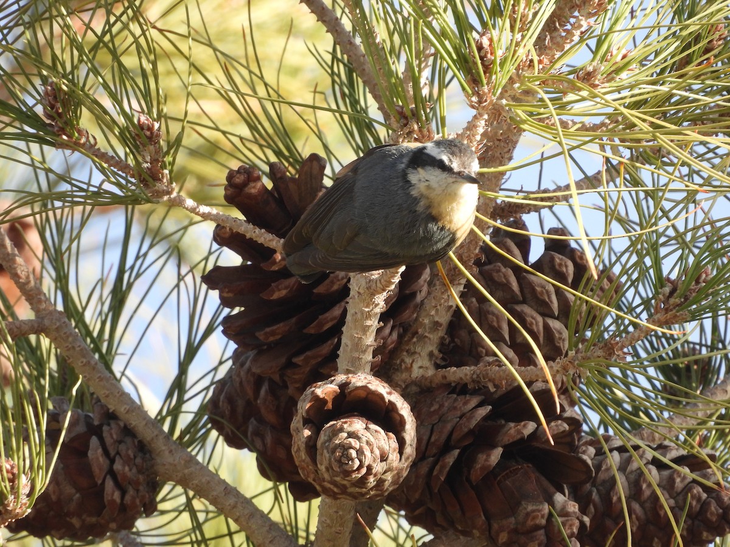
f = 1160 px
The depth of the bird is 500 millimeters.
The depth of the spot at x=24, y=11 is 523 millimeters.
The depth of the spot at x=490, y=75 is 437 millimeters.
The depth of the spot at x=295, y=256 is 517 millimeters.
The depth of the spot at x=135, y=465 is 520 millimeters.
Going straight from the bird located at x=387, y=210 to the spot at x=135, y=465 covers 161 millimeters.
A string stretched from the spot at x=295, y=256 to the spot at x=490, y=75 would measure 130 millimeters.
